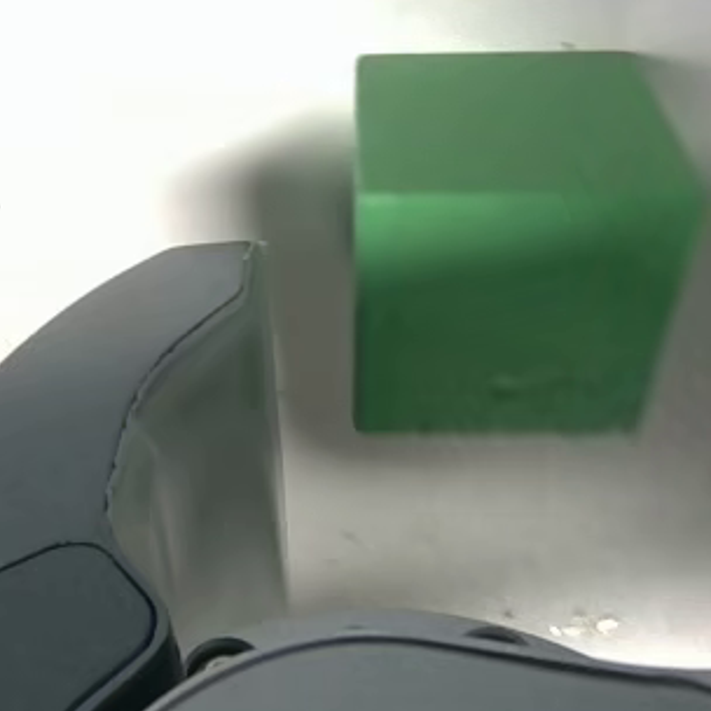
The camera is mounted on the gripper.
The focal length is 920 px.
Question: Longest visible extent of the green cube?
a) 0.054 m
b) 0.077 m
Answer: a

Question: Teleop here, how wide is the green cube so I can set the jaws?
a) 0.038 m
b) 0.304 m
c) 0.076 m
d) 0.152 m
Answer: a

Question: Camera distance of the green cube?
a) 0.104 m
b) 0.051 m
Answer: a

